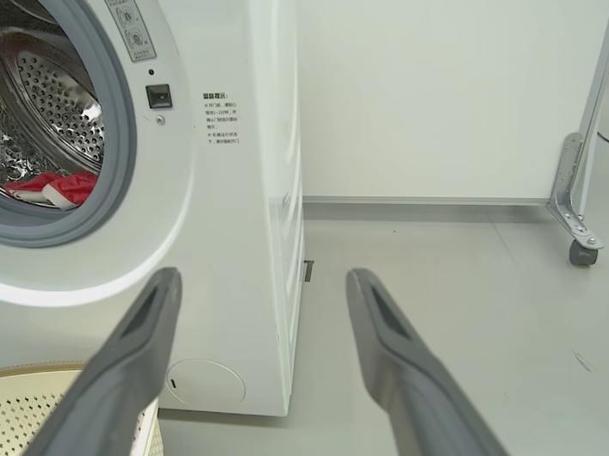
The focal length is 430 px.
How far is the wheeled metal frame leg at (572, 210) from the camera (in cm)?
90.0
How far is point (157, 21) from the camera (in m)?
0.344
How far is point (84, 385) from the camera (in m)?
0.078
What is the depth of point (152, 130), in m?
0.400
